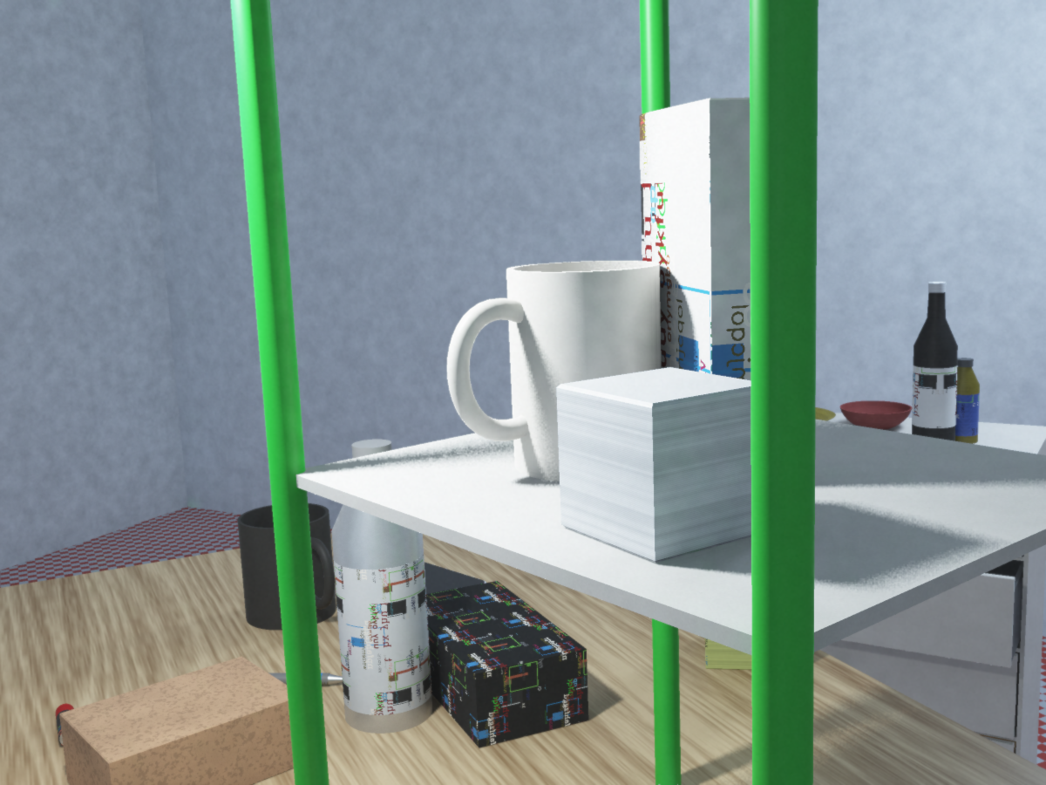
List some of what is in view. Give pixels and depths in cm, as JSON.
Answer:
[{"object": "block", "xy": [656, 460], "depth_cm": 39.2}, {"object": "box", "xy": [503, 665], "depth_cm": 83.2}]

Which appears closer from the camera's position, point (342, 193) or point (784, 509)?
point (784, 509)

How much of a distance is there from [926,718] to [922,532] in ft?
1.62

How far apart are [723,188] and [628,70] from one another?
335.3cm

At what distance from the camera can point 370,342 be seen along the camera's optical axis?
14.463 feet

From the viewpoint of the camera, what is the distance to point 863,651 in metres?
2.13

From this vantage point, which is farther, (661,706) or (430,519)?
(661,706)

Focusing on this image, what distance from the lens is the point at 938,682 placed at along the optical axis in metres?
2.07

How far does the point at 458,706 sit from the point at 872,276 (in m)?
2.82

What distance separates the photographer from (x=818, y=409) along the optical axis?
2.34 m

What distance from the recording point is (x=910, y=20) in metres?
3.22

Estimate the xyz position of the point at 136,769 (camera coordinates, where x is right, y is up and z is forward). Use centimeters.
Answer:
(-25.3, -24.6, 73.6)

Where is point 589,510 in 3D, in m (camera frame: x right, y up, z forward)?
(0.025, -0.045, 0.428)

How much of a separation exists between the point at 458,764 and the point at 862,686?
336 millimetres

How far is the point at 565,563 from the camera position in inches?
15.86

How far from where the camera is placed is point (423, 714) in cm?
87.6

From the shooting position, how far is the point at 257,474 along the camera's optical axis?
4.84 m

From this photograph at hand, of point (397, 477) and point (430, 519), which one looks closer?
point (430, 519)
